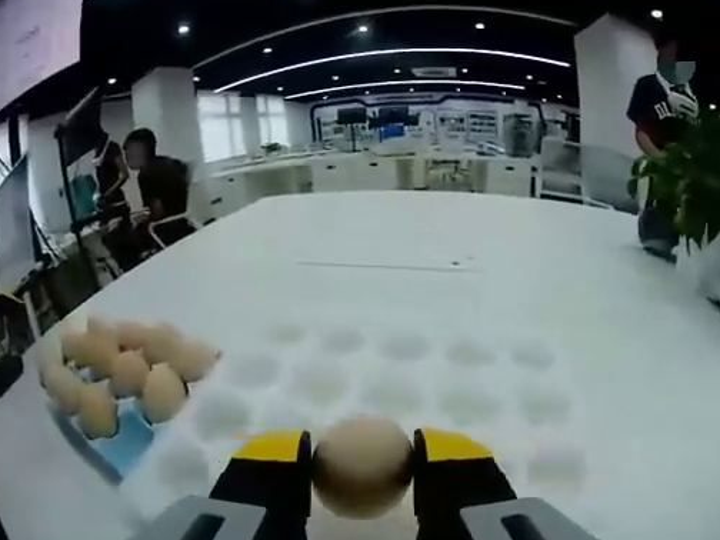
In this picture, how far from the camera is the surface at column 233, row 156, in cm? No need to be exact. 552 centimeters
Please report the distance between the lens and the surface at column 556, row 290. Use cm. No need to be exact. 34 centimeters
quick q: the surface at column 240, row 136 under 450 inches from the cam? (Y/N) Y
